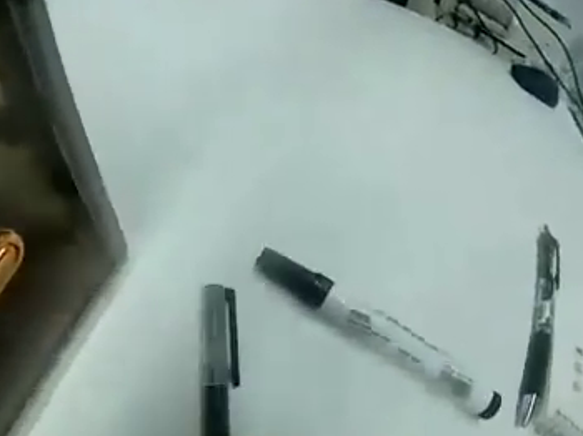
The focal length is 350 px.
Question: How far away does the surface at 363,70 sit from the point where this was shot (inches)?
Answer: That's 11.4 inches.

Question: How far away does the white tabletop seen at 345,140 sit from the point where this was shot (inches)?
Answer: That's 8.7 inches.

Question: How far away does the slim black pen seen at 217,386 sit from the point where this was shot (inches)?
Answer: That's 4.6 inches.

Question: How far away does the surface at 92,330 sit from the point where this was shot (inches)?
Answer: That's 4.8 inches.

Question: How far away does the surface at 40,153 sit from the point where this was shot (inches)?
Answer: That's 3.0 inches.

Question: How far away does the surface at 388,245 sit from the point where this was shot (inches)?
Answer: That's 7.0 inches.

